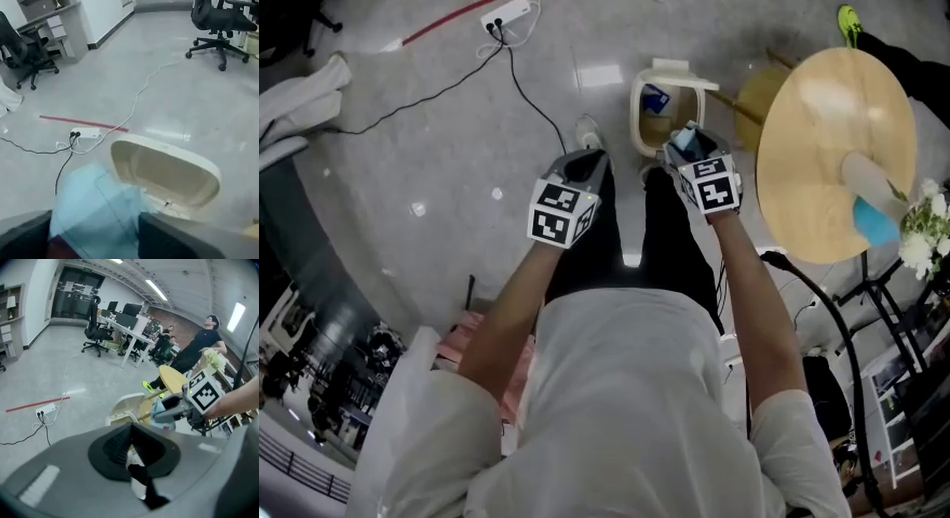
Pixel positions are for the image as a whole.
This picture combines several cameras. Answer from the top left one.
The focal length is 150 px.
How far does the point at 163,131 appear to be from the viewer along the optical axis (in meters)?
0.97

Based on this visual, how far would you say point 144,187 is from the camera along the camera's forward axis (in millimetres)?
356

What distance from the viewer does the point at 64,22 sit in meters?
1.47

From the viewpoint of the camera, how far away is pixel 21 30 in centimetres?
151.0

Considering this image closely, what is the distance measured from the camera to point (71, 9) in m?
1.50

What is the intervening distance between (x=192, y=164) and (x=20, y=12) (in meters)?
2.84

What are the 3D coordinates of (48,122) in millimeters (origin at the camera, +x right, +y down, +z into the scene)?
(-687, -73, 1174)

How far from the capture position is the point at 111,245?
0.269ft

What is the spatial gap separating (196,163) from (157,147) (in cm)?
5.2

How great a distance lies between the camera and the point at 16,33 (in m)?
1.22

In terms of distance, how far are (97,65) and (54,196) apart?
145.4 centimetres

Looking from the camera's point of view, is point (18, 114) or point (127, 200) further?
point (18, 114)

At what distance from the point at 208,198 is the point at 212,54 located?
5.781ft

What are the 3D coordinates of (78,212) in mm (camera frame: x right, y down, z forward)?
(-30, 52, 83)

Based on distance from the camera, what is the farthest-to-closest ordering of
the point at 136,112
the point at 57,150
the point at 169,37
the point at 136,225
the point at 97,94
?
1. the point at 169,37
2. the point at 97,94
3. the point at 136,112
4. the point at 57,150
5. the point at 136,225

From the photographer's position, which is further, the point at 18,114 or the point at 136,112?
the point at 18,114

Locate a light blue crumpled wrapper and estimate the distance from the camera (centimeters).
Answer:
(98, 217), 8.3 centimeters

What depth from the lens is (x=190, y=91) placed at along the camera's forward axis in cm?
118.3
